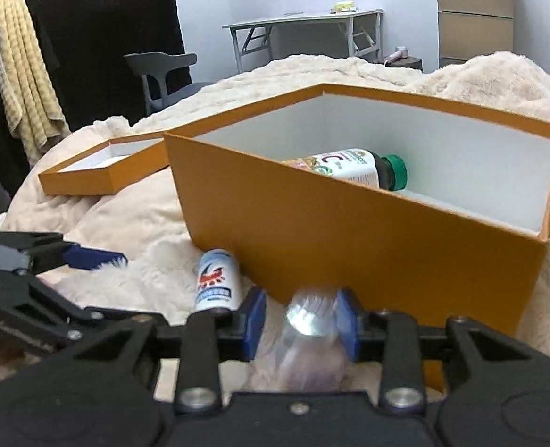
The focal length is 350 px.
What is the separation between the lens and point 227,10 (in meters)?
2.460

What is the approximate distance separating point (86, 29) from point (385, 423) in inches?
85.77

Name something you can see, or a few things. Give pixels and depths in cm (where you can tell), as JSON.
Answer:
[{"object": "green-capped bottle", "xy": [352, 168], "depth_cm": 33.2}, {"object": "small clear bottle", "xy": [311, 341]}, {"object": "box lid", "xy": [104, 168], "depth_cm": 50.9}]

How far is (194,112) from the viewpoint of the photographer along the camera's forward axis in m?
1.122

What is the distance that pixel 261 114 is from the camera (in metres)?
0.354

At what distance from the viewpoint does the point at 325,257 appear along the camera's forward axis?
191mm

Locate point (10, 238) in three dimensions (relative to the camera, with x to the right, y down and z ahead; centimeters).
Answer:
(-20.5, 1.3, 21.3)

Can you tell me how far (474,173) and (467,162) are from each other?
0.54 inches

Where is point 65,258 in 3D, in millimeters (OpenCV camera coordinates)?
(-173, 30, 251)

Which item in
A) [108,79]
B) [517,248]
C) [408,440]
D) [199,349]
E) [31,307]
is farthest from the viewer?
[108,79]

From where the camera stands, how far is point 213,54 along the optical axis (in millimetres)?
2513

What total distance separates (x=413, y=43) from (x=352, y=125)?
1862mm

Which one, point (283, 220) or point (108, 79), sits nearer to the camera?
point (283, 220)

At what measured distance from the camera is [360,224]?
16.1 centimetres

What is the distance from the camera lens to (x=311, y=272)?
208 mm

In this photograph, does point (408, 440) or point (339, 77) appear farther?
point (339, 77)

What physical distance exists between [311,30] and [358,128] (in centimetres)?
198.2

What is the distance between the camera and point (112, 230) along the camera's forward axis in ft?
1.475
